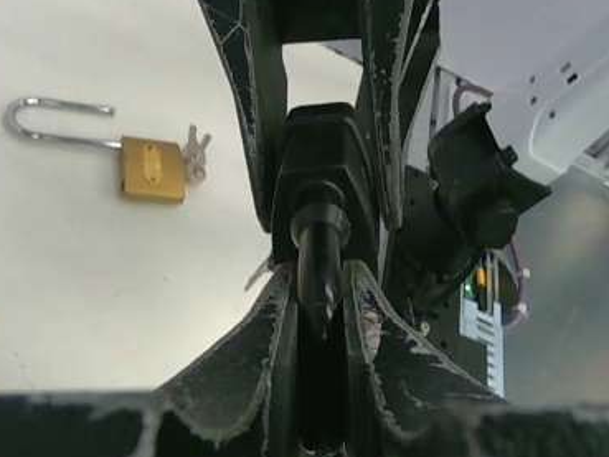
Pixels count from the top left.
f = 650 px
How much more distant from the viewpoint is pixel (144, 383) than pixel (220, 388)?
A: 686 millimetres B: 327 millimetres
B
How much more remote from the camera is pixel (545, 286) than pixel (61, 149)?
A: 32 millimetres B: 133 millimetres C: 65 millimetres D: 15 millimetres
B
Tell me by how much pixel (233, 175) is farther from the camera than pixel (294, 177).
A: 236 millimetres B: 616 millimetres C: 146 millimetres D: 382 millimetres
D
How far away from the viewer does pixel (525, 301) sit?
A: 588 millimetres B: 376 millimetres
A
What's the distance between pixel (294, 177) and pixel (233, 175)?
A: 387 millimetres B: 91 millimetres C: 44 millimetres D: 188 millimetres
A
dist pixel (220, 388) to pixel (545, 286)?
A: 179 millimetres B: 589 millimetres C: 1069 millimetres D: 325 millimetres
B
